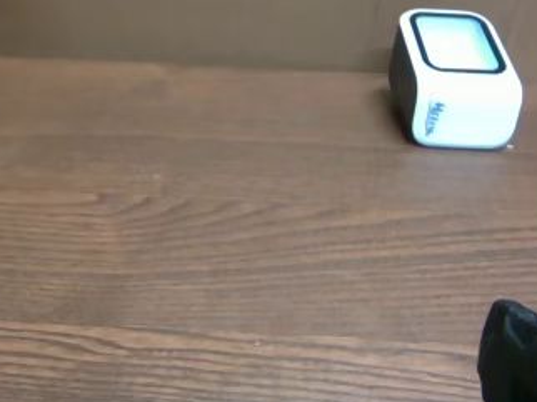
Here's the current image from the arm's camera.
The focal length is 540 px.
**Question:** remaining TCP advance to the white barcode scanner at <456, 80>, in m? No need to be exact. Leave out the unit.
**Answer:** 0.36

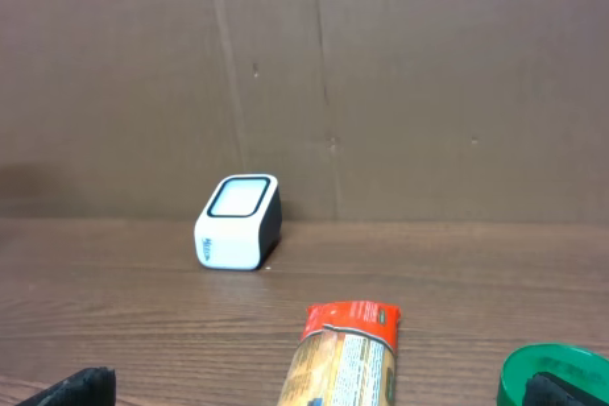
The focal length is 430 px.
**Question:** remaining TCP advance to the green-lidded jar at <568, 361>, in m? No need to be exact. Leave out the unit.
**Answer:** 0.11

